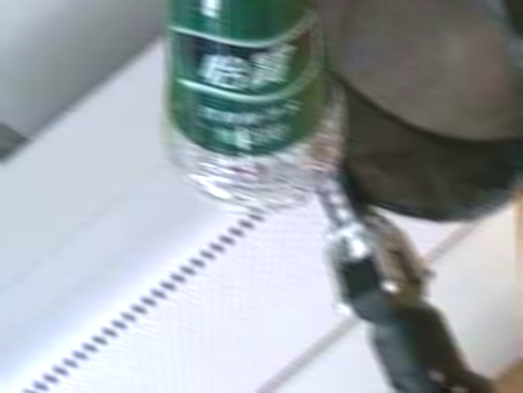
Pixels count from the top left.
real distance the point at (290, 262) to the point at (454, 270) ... 20.7 inches
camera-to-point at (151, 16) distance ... 44.8 inches
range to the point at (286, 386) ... 50.4 inches
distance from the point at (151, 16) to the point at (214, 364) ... 21.5 inches
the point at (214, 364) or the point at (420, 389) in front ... the point at (420, 389)
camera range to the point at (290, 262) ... 36.5 inches
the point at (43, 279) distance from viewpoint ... 32.6 inches
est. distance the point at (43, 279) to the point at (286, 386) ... 23.0 inches
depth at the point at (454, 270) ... 52.7 inches
